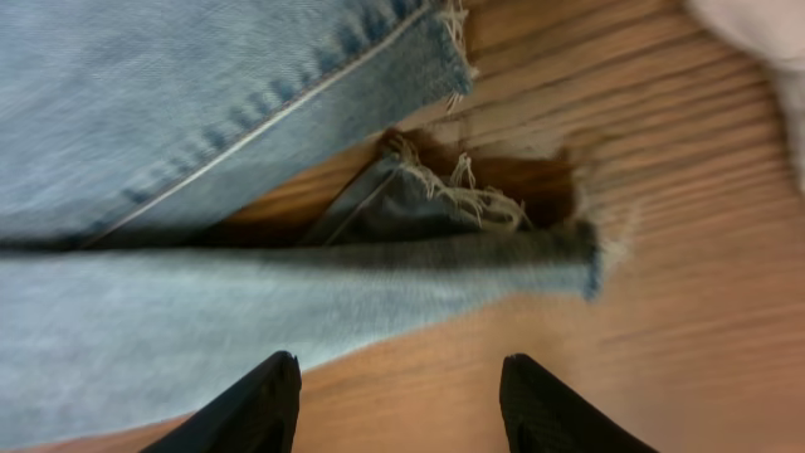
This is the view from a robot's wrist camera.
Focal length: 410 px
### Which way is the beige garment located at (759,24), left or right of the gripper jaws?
That's right.

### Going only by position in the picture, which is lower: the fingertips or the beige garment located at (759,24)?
The fingertips are lower in the picture.

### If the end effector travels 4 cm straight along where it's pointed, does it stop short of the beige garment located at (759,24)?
No

